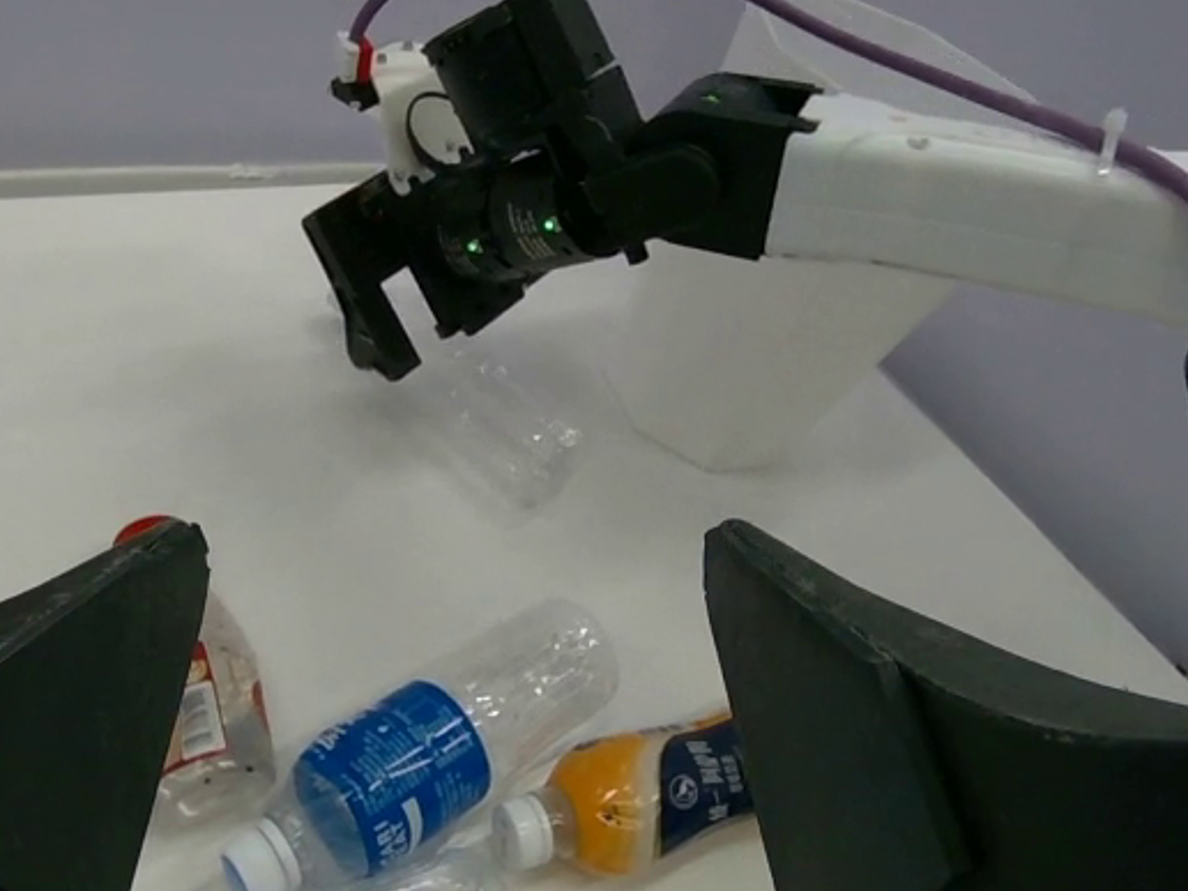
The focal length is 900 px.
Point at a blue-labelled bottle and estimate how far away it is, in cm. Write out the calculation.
Position in the image: (399, 772)
Opposite edges: (379, 699), (456, 820)
Size in the image = sqrt((456 - 379)^2 + (820 - 699)^2) = 143 px
True size ≈ 6.3 cm
Distance = focal length * true size / size in the image = 900 * 6.3 / 143 = 39.7 cm
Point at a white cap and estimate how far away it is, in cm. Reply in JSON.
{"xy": [261, 864], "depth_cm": 36.7}
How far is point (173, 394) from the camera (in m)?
0.559
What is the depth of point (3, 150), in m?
0.656
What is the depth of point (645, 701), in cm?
51.9
